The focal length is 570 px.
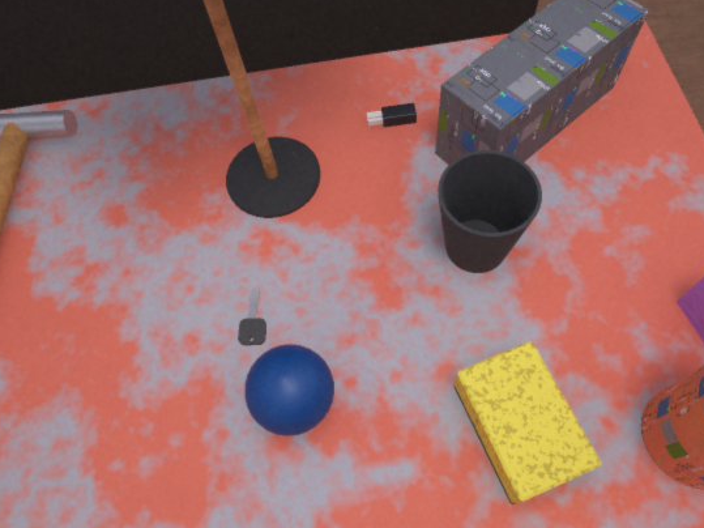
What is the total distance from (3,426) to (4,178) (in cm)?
23.7

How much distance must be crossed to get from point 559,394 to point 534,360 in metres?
0.029

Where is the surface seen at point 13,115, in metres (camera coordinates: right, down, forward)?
(-0.344, -0.151, 0.584)

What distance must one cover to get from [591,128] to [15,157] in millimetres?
567

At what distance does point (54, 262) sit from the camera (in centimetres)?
53.5

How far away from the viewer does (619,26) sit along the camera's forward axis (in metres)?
0.484

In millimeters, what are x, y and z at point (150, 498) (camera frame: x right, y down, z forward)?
(-152, 177, 437)

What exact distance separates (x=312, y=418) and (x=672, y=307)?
30.6 centimetres

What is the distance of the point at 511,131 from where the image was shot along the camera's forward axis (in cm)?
46.5

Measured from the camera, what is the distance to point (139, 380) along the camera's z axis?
0.478 m

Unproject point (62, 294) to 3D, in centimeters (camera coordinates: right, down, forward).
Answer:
(-26.1, 2.8, 51.9)

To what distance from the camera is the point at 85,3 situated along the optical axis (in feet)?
2.735

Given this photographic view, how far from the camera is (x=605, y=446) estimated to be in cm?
42.8

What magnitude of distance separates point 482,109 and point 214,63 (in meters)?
0.644

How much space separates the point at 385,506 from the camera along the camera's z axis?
0.422 metres

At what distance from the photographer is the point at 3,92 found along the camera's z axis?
961 mm

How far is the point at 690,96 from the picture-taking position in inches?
55.66
